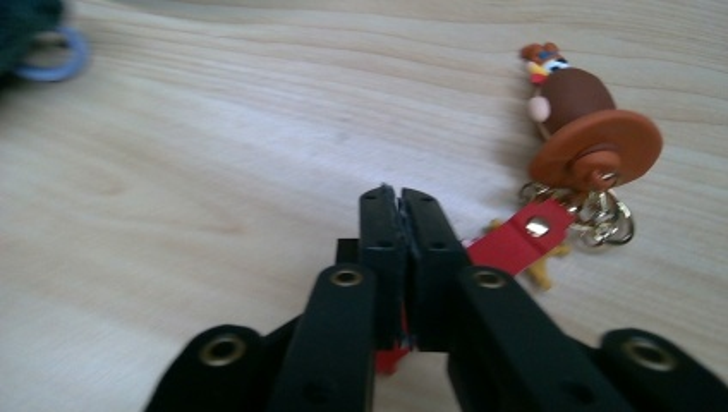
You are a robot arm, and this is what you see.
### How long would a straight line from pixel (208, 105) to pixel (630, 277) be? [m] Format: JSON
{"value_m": 0.175}

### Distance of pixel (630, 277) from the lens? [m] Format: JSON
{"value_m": 0.136}

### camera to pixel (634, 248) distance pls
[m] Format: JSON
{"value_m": 0.139}

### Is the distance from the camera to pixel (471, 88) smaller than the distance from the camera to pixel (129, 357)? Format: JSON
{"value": false}

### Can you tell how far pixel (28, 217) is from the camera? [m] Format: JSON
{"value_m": 0.135}

